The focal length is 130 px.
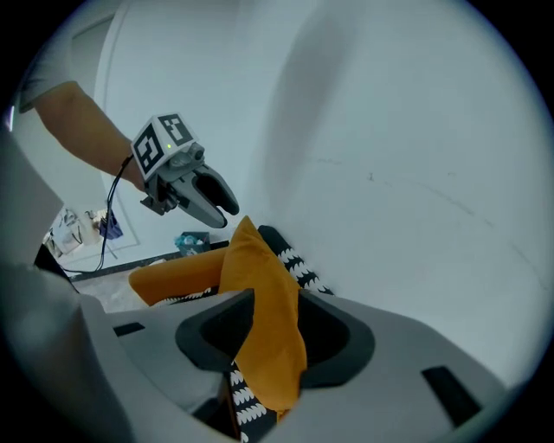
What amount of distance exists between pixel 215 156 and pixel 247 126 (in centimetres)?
37.2

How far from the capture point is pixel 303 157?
33.2 centimetres

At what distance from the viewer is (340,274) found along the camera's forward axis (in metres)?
0.291

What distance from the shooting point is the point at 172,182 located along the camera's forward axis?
0.157 m

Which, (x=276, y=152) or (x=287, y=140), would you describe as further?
(x=276, y=152)

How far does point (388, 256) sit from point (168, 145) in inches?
15.33

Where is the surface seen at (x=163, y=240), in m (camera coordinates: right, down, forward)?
(-1.022, 0.161, 0.955)

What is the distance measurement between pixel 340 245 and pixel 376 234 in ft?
0.295

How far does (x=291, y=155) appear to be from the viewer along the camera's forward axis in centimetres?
37.0

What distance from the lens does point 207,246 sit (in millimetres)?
1084

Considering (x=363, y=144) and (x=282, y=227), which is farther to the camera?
(x=282, y=227)

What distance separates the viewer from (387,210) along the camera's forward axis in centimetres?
18.2

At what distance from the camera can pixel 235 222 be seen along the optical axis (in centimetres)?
109.3

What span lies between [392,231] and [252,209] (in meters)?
0.683

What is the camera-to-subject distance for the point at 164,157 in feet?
0.434

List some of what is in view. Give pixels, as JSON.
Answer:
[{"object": "fabric", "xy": [260, 277]}]

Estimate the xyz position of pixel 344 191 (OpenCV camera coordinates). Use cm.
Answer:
(14.2, -6.6, 25.1)

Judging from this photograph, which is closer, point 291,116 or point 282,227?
point 291,116
